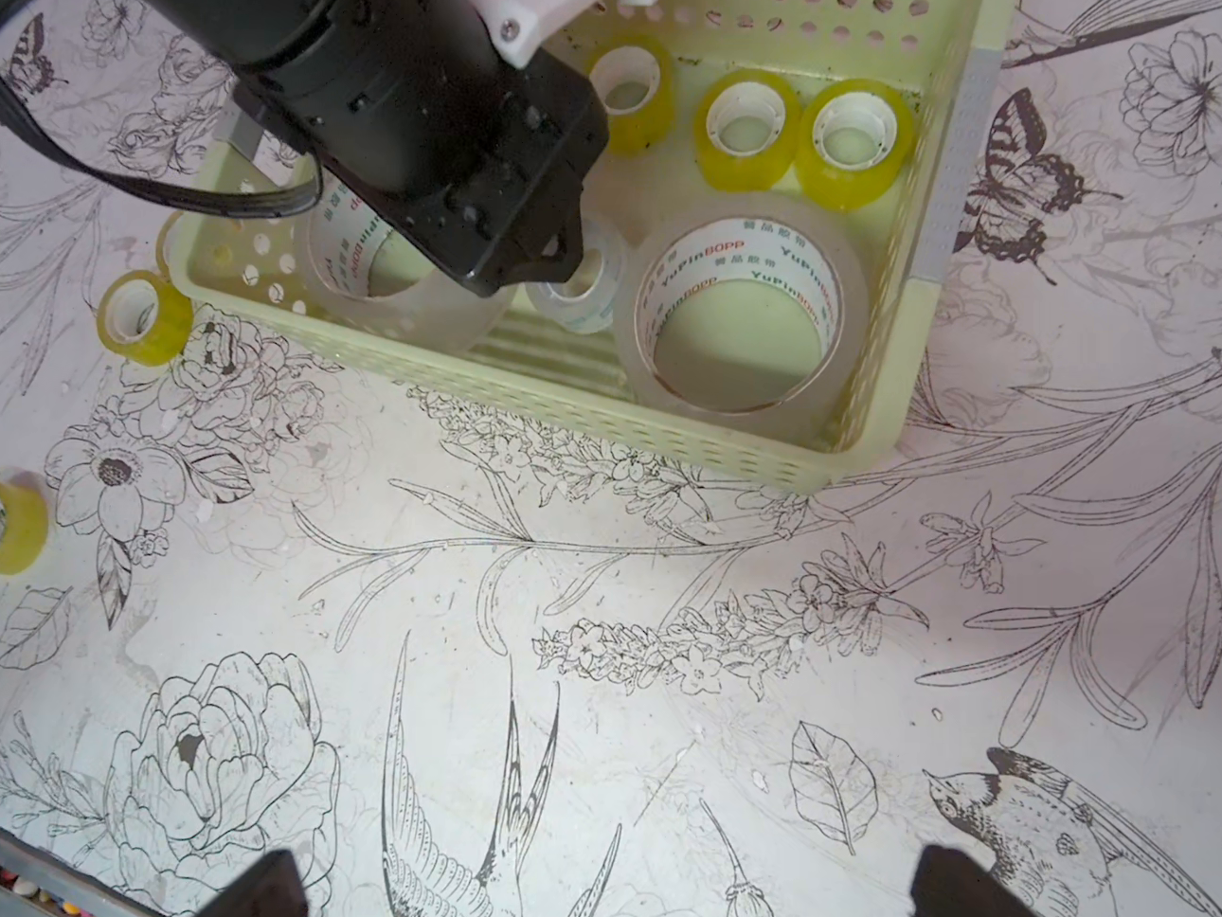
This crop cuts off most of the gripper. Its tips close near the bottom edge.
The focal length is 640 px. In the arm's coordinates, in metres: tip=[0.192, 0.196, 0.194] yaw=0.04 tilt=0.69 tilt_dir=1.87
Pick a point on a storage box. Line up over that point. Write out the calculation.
Storage box: at (605, 411)
Spot straight below the gripper: (705, 744)
Gap right in the image ≈ -0.026 m
Gap up in the image ≈ 0.110 m
Image right, in the arm's axes = (cos(yaw), sin(yaw)) = (cos(0.04), sin(0.04)) = (0.999, 0.040)
Image up, in the arm's axes = (-sin(yaw), cos(yaw)) = (-0.040, 0.999)
Move = gap right × image right + gap up × image up = -0.026 × (0.999, 0.040) + 0.110 × (-0.040, 0.999) = (-0.030, 0.109) m
Goal = tip + move = (0.192, 0.196) + (-0.030, 0.109) = (0.162, 0.305) m
Distance to move = √((-0.030)² + 0.109²) = 0.113 m
Already lined up (within 0.02 m)? 0.113 ≥ 0.02, so no
